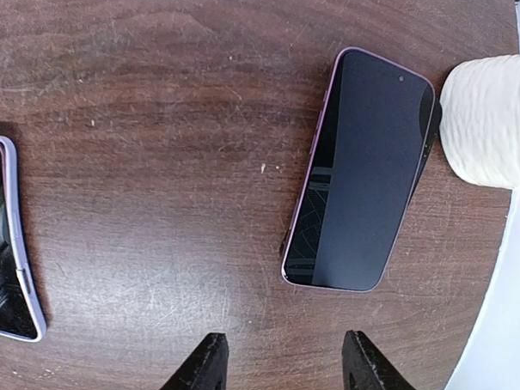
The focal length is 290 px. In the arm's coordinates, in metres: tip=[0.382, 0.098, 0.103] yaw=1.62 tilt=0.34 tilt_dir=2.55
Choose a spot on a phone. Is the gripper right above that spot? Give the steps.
Phone: pixel (381, 114)
Spot straight below the gripper: (253, 259)
Gap right in the picture: about 0.076 m
Gap up in the picture: about 0.088 m
Picture right, in the arm's axes = (cos(yaw), sin(yaw)) = (cos(1.62), sin(1.62)) = (-0.049, 0.999)
Picture up, in the arm's axes = (-sin(yaw), cos(yaw)) = (-0.999, -0.049)
Move = gap right * picture right + gap up * picture up = 0.076 * (-0.049, 0.999) + 0.088 * (-0.999, -0.049) = (-0.092, 0.072) m
Target = tip + move = (0.382, 0.098) + (-0.092, 0.072) = (0.290, 0.170) m
Distance to move = sqrt((-0.092)^2 + 0.072^2) = 0.117 m
Lined up (within 0.02 m)? 0.117 >= 0.02, so no
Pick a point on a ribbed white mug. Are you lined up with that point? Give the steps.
Ribbed white mug: pixel (495, 99)
Spot straight below the gripper: (253, 259)
Gap right in the picture: about 0.140 m
Gap up in the picture: about 0.101 m
Picture right, in the arm's axes = (cos(yaw), sin(yaw)) = (cos(1.62), sin(1.62)) = (-0.049, 0.999)
Picture up, in the arm's axes = (-sin(yaw), cos(yaw)) = (-0.999, -0.049)
Move = gap right * picture right + gap up * picture up = 0.140 * (-0.049, 0.999) + 0.101 * (-0.999, -0.049) = (-0.108, 0.135) m
Target = tip + move = (0.382, 0.098) + (-0.108, 0.135) = (0.274, 0.233) m
Distance to move = sqrt((-0.108)^2 + 0.135^2) = 0.173 m
Lined up (within 0.02 m)? 0.173 >= 0.02, so no
